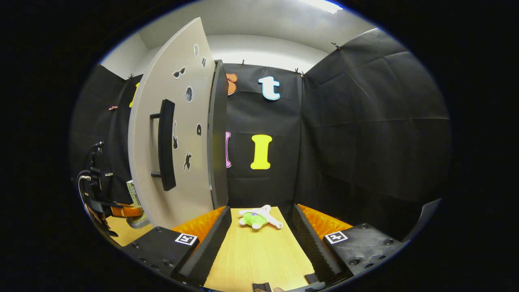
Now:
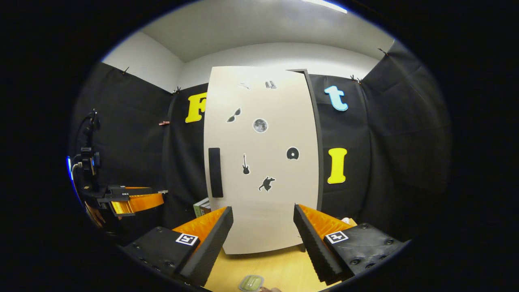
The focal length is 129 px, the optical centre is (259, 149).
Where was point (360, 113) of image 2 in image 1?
[294, 103]
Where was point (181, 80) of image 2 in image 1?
[138, 67]
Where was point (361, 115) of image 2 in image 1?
[295, 106]
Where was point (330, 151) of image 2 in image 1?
[253, 137]
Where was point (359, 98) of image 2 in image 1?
[296, 90]
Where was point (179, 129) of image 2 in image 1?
[123, 113]
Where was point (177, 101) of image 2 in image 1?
[127, 87]
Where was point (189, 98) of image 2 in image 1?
[137, 84]
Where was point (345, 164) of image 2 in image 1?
[269, 151]
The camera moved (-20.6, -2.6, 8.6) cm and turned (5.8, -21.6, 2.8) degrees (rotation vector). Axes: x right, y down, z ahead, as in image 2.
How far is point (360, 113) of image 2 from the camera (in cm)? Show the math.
In image 1: (294, 103)
Lens distortion: too large to triangulate
Estimated depth ~ 80.6 cm
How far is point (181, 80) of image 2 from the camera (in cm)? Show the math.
In image 1: (138, 67)
Lens distortion: too large to triangulate
Estimated depth ~ 123.3 cm
